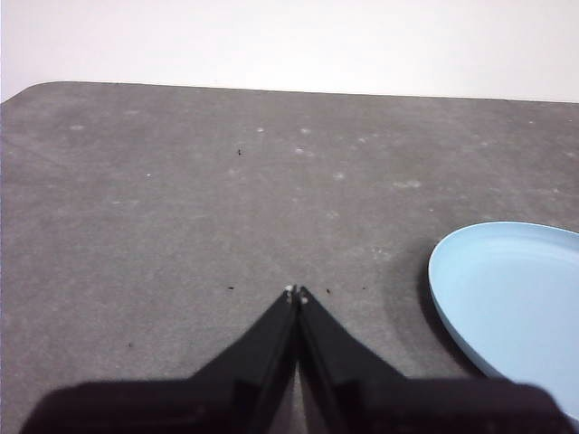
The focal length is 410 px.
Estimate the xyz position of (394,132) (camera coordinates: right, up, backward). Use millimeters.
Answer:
(145, 126, -605)

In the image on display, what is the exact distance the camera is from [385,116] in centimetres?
66.3

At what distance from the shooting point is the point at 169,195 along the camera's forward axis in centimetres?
40.5

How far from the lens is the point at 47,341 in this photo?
25.1 centimetres

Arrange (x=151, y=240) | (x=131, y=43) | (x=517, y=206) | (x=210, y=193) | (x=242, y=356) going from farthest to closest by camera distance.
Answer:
(x=131, y=43)
(x=517, y=206)
(x=210, y=193)
(x=151, y=240)
(x=242, y=356)

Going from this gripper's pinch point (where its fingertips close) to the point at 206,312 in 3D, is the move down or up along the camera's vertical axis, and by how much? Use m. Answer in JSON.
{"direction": "down", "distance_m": 0.038}

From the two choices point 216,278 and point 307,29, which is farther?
point 307,29

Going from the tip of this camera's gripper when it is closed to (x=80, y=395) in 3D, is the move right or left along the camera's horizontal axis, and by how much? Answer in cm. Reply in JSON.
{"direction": "left", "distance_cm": 2.9}

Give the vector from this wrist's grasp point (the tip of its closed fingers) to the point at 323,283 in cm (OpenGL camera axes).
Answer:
(2.1, -2.3, -18.1)

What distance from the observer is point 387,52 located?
725mm

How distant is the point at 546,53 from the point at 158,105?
692 mm

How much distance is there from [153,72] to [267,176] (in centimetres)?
38.2

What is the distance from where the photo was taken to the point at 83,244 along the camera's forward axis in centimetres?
33.0

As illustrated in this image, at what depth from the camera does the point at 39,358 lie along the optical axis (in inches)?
9.45

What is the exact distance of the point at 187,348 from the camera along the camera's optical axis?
0.254 meters

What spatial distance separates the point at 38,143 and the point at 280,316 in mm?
490

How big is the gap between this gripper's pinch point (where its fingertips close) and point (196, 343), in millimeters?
149

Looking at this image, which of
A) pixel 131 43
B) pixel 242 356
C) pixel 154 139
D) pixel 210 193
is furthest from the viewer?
pixel 131 43

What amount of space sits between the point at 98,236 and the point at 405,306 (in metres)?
0.251

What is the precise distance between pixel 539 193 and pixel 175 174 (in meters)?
0.409

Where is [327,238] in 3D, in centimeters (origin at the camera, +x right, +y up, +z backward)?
(2.7, -1.8, -36.4)

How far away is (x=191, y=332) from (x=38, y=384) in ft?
0.281

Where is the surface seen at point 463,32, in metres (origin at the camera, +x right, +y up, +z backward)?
(0.291, 0.324, -0.718)

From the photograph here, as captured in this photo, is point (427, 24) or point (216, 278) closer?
point (216, 278)

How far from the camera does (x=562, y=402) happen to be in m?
0.236

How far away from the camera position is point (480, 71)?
0.761 meters

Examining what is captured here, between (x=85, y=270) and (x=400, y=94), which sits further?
(x=400, y=94)
